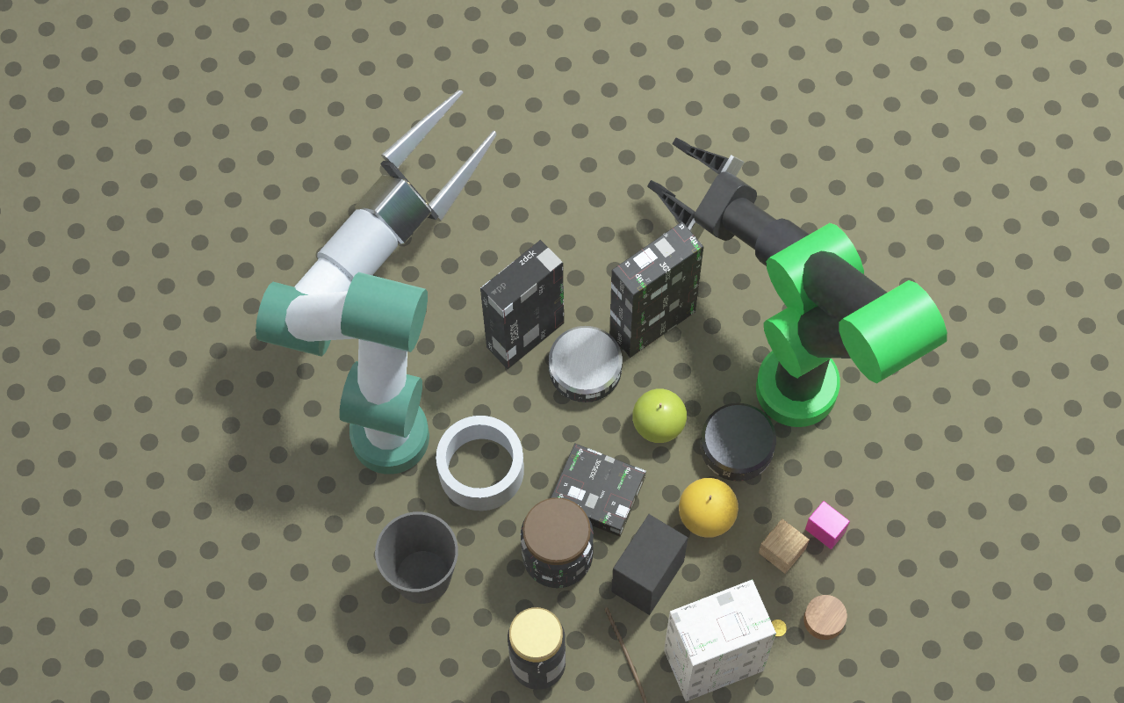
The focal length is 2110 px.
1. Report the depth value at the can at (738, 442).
Estimated at 2.39 m.
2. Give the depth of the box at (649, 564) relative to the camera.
2.27 m, roughly.
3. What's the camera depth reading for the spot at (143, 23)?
2.64 m from the camera.
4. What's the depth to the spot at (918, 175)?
2.55 m, roughly.
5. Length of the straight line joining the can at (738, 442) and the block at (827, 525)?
Roughly 0.14 m.
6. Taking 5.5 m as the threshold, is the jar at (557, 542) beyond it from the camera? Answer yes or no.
No
